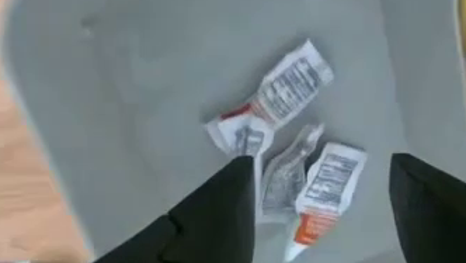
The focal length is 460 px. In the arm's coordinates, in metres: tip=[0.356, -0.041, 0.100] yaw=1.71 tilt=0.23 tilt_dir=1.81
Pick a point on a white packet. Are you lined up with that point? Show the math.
White packet: at (324, 197)
Where the gripper would land: (249, 61)
Error right in the image ~ 0.036 m
Error up in the image ~ -0.072 m
Image right, in the arm's axes = (cos(yaw), sin(yaw)) = (cos(1.71), sin(1.71)) = (-0.139, 0.990)
Image up, in the arm's axes = (-sin(yaw), cos(yaw)) = (-0.990, -0.139)
Move = error right * image right + error up * image up = 0.036 * (-0.139, 0.990) + (-0.072) * (-0.990, -0.139) = (0.066, 0.046) m
Target = tip + move = (0.356, -0.041) + (0.066, 0.046) = (0.422, 0.005) m
Length of the move = sqrt(0.066**2 + 0.046**2) = 0.080 m
Lined up (within 0.02 m)? 0.080 >= 0.02, so no
